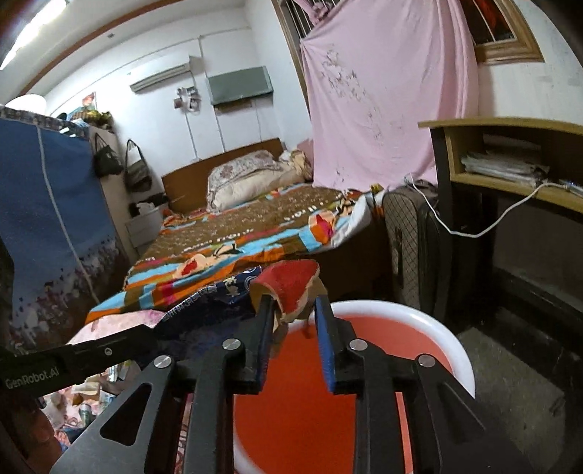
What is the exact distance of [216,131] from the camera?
233.3 centimetres

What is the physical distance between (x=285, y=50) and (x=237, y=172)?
129.5 centimetres

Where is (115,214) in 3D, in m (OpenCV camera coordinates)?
(-1.656, -0.224, 1.666)

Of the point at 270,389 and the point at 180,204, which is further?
the point at 180,204

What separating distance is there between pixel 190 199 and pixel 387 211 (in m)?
2.175

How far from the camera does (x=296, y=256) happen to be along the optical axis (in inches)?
27.10

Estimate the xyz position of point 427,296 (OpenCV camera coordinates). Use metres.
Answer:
(0.454, 0.196, 0.647)

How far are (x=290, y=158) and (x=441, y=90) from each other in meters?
1.699

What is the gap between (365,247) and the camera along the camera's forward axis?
0.750 m

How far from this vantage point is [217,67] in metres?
2.091

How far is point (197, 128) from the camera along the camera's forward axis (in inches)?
88.55

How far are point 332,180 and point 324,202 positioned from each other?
19.54 inches

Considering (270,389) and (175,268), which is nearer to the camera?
(270,389)

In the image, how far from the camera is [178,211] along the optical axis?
230.1 cm

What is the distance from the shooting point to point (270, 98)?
2397 mm

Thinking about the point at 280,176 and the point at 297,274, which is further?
the point at 280,176

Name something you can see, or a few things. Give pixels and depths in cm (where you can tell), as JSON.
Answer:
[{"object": "crushed red paper cup", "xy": [293, 284], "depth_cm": 12.1}, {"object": "wooden desk", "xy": [515, 181]}, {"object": "dark suitcase", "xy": [415, 247], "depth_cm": 64.1}, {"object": "striped blanket", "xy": [233, 240], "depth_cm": 103.1}]

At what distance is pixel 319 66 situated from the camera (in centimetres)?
130.7
